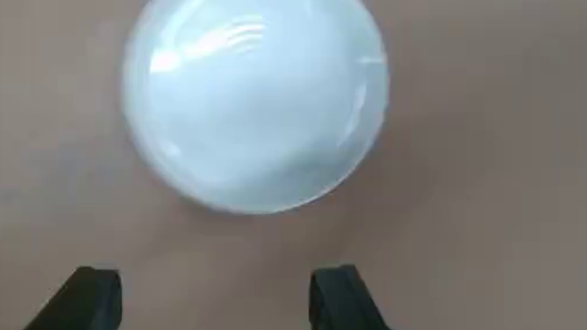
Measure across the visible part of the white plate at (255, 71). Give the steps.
Real size ≈ 19.2 cm
Opposite edges: (122, 83), (388, 83)
Size in the image = 388 − 122 = 266 px
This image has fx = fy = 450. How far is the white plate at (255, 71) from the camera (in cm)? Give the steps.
Distance from the camera = focal length × real size / size in the image = 450 × 19.2 / 266 = 32.5 cm
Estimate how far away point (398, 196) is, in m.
0.347
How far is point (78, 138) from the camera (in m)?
0.343
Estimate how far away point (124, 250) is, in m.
0.356
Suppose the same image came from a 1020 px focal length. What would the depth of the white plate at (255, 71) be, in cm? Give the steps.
Distance from the camera = focal length × real size / size in the image = 1020 × 19.2 / 266 = 73.6 cm
